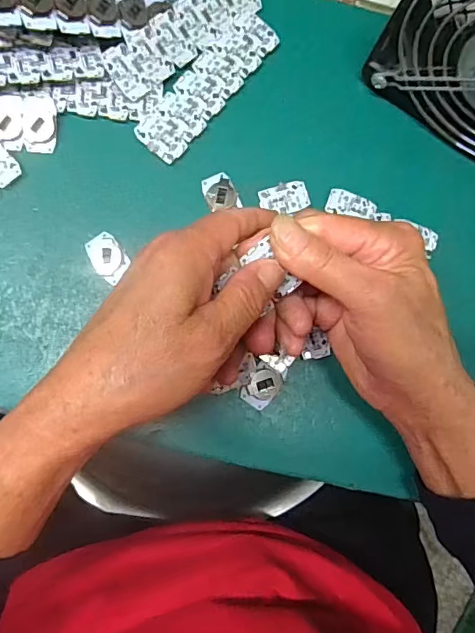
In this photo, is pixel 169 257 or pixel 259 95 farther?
pixel 259 95

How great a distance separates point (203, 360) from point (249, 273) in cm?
4.8

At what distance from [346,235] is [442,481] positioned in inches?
5.28

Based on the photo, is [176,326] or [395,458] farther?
[395,458]

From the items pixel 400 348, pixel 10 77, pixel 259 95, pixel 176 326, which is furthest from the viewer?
pixel 259 95

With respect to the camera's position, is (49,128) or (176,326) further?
(49,128)

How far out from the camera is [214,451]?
11.24 inches

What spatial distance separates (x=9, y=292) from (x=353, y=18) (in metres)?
0.272

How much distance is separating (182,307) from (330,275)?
0.220ft

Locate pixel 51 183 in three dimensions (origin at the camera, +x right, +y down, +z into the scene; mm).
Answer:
(-108, -78, 289)

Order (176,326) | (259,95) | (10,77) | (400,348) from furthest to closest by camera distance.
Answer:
(259,95) → (10,77) → (400,348) → (176,326)

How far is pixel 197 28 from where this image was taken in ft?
0.978

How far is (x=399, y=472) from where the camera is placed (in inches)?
11.40

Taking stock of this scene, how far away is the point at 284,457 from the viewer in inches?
11.34

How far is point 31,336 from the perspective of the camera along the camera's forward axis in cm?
28.0

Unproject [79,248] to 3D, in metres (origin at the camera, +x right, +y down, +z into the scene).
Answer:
(-0.092, -0.040, 0.288)

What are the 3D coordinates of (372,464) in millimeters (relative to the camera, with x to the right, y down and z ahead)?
(79, 86, 291)

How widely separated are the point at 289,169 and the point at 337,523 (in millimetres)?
344

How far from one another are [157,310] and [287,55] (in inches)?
8.17

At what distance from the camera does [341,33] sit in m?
0.315

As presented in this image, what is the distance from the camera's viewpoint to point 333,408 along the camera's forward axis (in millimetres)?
292

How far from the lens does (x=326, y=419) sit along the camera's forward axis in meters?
0.292

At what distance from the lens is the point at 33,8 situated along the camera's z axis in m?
0.261
